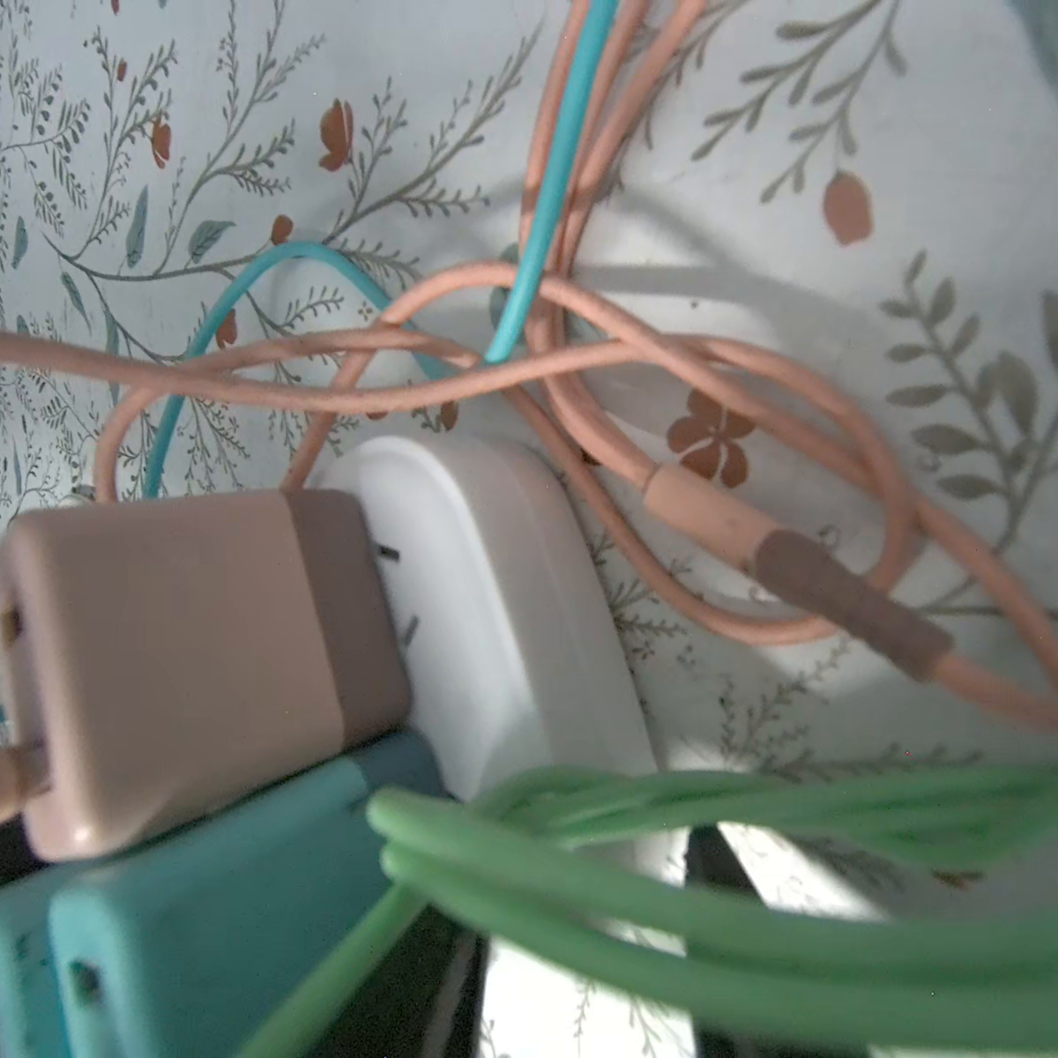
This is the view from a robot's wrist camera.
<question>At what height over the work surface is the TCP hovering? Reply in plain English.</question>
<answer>I'd estimate 0.023 m.</answer>
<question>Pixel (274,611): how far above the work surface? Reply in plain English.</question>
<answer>Its height is 0.047 m.</answer>
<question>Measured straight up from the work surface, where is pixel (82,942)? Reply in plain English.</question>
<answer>It's 0.075 m up.</answer>
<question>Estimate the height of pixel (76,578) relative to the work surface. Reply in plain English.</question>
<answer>It's 0.069 m up.</answer>
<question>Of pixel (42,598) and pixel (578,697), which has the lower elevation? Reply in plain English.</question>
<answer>Pixel (578,697) is lower.</answer>
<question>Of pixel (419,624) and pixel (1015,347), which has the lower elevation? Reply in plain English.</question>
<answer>It's pixel (1015,347).</answer>
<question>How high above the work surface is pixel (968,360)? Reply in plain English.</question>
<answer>Its height is 0.000 m.</answer>
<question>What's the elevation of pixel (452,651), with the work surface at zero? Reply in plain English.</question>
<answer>It's 0.028 m up.</answer>
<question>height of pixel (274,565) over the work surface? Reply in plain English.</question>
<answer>Its height is 0.045 m.</answer>
